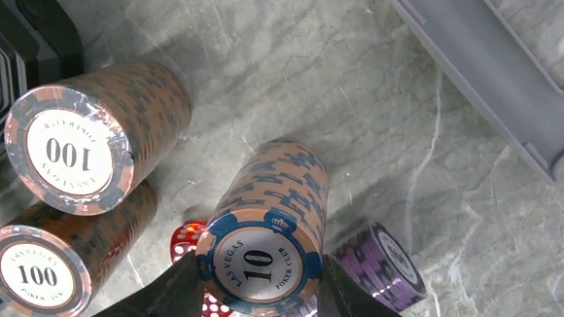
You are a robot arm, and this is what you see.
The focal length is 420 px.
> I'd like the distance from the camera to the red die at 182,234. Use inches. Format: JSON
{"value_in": 7.7}
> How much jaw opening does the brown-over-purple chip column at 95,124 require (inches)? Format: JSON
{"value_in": 1.5}
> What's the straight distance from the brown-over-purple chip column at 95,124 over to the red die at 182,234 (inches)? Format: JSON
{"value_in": 3.4}
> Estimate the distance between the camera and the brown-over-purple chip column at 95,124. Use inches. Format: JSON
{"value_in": 4.6}
